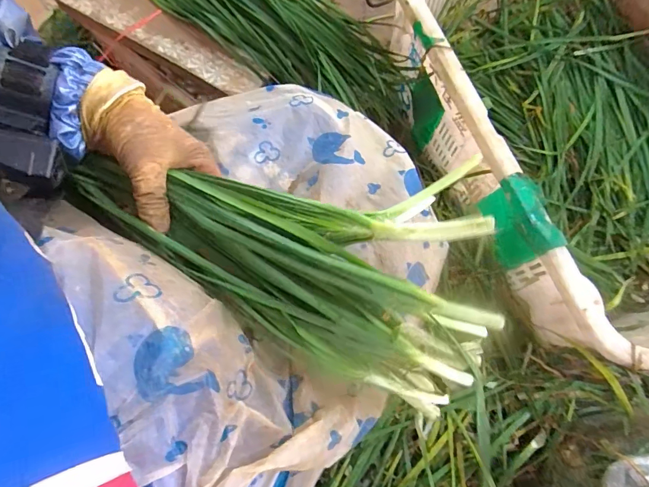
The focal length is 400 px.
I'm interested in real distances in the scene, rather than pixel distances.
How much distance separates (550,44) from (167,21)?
659 millimetres

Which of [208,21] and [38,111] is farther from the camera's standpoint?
[208,21]

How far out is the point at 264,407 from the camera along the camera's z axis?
0.289 metres

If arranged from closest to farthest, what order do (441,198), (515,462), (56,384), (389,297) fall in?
(56,384) < (389,297) < (515,462) < (441,198)

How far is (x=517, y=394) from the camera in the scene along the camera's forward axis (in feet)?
1.820

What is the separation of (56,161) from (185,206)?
96mm

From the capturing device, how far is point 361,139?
428 mm

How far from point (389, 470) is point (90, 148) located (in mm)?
481

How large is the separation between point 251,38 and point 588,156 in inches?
22.63

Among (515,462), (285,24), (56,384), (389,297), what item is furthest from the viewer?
(285,24)

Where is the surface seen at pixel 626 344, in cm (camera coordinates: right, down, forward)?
(33.2, 11.1, 43.6)

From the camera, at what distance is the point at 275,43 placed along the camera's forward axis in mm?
628

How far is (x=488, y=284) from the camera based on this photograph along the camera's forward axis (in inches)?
23.53

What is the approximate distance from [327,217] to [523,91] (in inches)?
24.75

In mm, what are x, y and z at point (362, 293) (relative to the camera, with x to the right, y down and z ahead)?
(26, 34, 269)

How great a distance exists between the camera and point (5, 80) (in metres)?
0.265

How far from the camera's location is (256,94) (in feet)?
1.429

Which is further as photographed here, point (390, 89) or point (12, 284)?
point (390, 89)

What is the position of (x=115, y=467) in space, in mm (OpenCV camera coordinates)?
(-95, 101, 180)

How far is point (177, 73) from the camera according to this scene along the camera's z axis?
26.48 inches

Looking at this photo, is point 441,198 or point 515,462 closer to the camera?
point 515,462

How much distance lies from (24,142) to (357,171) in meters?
0.273

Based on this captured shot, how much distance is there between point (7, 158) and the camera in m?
0.270
